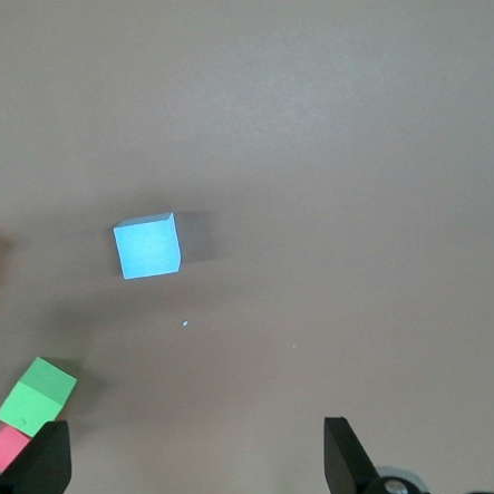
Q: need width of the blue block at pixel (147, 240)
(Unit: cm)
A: around 6.5 cm
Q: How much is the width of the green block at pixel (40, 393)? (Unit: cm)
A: around 6.1 cm
